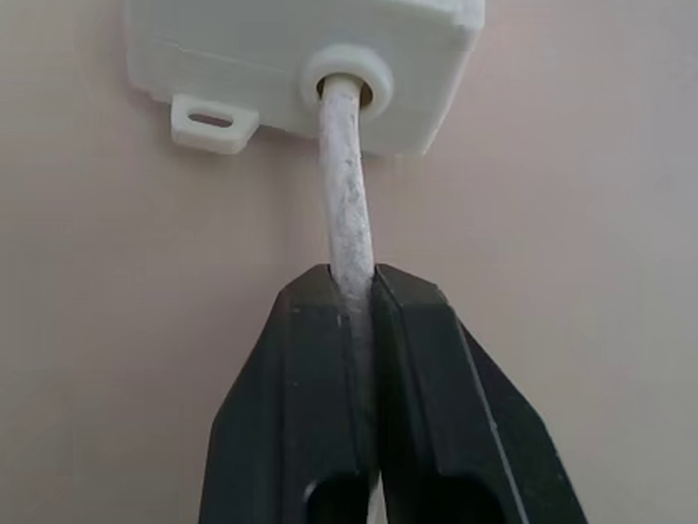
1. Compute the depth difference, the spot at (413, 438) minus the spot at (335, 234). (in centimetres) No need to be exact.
Just about -3 cm.
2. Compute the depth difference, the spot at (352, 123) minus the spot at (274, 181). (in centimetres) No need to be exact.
Just about -3 cm.
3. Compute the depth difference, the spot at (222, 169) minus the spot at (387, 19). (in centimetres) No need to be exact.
Just about 3 cm.
